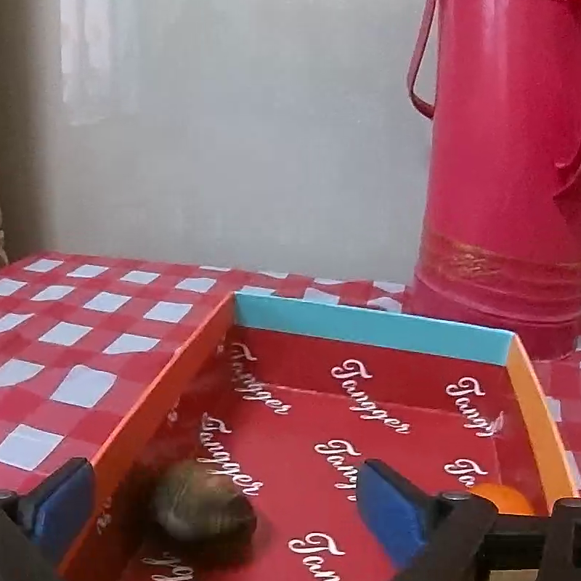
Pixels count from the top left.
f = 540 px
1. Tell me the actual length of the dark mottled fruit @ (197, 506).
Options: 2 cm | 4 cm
4 cm
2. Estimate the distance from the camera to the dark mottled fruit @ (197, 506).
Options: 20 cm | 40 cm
20 cm
